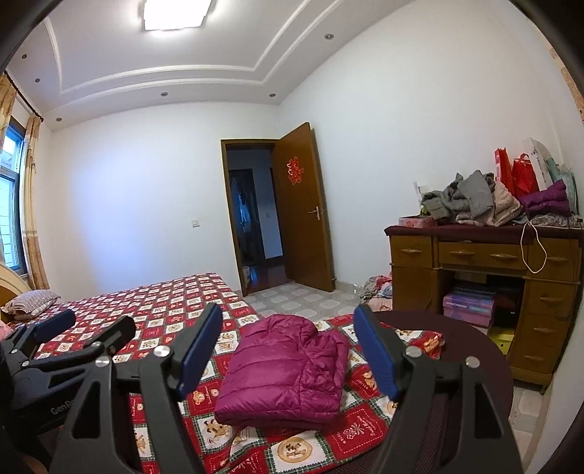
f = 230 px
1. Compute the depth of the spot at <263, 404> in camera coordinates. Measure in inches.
11.3 in
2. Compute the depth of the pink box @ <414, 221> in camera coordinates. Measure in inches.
40.6 in
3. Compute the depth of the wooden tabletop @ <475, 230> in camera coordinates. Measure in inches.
28.0 in
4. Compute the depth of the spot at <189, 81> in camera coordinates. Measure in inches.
72.2 in
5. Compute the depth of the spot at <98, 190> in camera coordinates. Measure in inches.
68.4 in
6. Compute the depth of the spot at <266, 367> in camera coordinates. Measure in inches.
14.4 in
